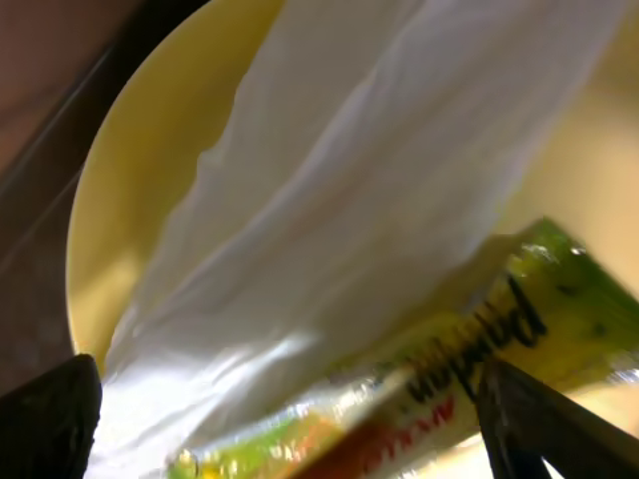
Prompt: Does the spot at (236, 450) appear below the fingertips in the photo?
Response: Yes.

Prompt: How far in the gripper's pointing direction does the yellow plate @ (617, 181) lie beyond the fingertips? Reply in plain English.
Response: The yellow plate @ (617, 181): 3.2 cm.

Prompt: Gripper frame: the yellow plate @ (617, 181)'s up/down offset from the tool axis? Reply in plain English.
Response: A correction of 3.9 cm up.

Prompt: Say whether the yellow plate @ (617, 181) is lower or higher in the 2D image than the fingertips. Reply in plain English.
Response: The yellow plate @ (617, 181) is higher in the 2D image.

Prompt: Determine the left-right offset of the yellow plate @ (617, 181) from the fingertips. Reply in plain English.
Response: Roughly 8.3 cm to the right for the yellow plate @ (617, 181).

